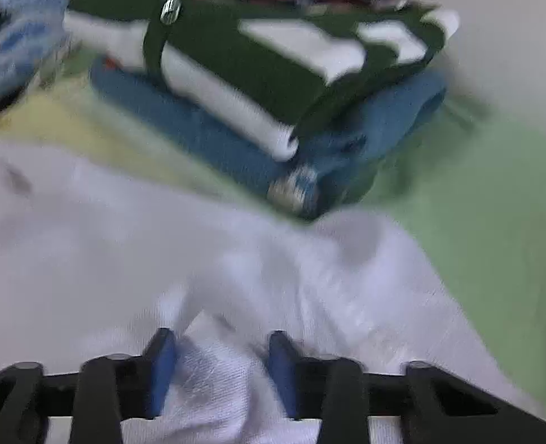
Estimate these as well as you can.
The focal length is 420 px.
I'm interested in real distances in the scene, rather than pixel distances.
Q1. Length of the straight line joining the spot at pixel (76,118) and the spot at pixel (315,110)?
A1. 21.2 cm

Q2. closer one? the spot at pixel (420,86) / the spot at pixel (46,402)
A2. the spot at pixel (46,402)

Q3. How far does the spot at pixel (475,183) lie from the point of view of this shot?
A3. 26.7 cm

Q4. For this image, determine the depth of the spot at pixel (56,401).
A4. 7.4 cm

Q5. Which is at a greater distance from the camera, the spot at pixel (43,401) or the spot at pixel (76,118)?
A5. the spot at pixel (76,118)

Q6. Please report the distance between the lens and the spot at pixel (315,110).
A6. 18.9 cm

